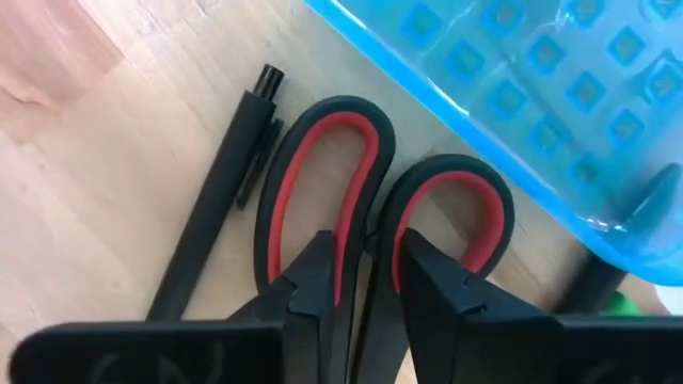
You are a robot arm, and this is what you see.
What's the distance to the scissors @ 361,193 from the camera position?
9.5 centimeters.

Next, the distance between the scissors @ 361,193 and the teal lid @ 512,96.
4.7 centimeters.

Tell me the distance from the viewpoint to the black pen @ 213,223.
9.3 centimeters.

How far into the scene is the teal lid @ 512,96, counting from the camera?
8.9 centimeters.

Range to the spot at 610,166?
9.4 centimeters.

Does the spot at 365,106 fall at a range of less than 4 centimeters from the camera? True or false?
False.

Calculate the distance from the spot at 656,276 to the black pen @ 213,223.
12.4 centimeters.

